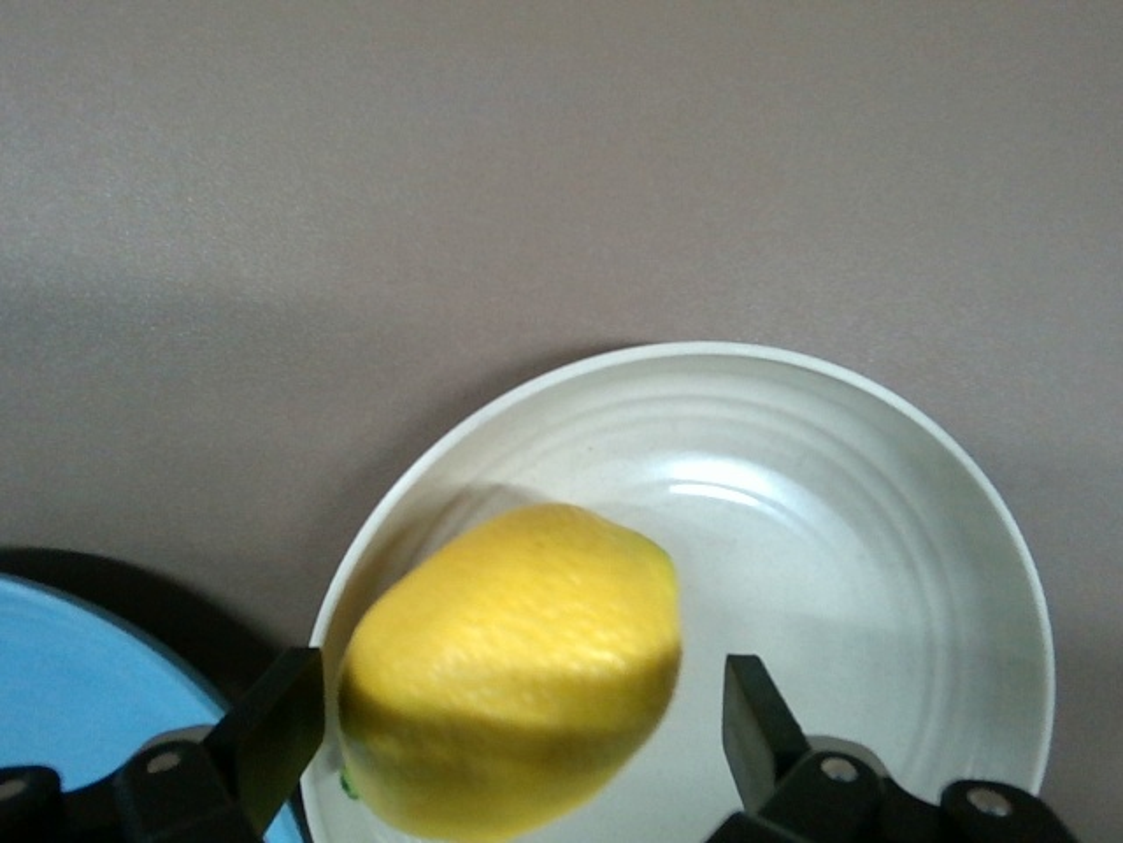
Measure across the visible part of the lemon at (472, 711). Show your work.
Real size ~ 7.6 cm
Endpoints: (374, 810), (646, 538)
Size in pixels = sqrt((646 - 374)**2 + (810 - 538)**2) = 385 px
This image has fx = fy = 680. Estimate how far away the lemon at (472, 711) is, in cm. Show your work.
Depth = focal length * real size / size in pixels = 680 * 7.6 / 385 = 13.4 cm
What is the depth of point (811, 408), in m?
0.173
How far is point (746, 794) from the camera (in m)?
0.130
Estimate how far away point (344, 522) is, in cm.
18.4
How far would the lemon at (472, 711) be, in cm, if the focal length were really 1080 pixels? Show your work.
Depth = focal length * real size / size in pixels = 1080 * 7.6 / 385 = 21.3 cm
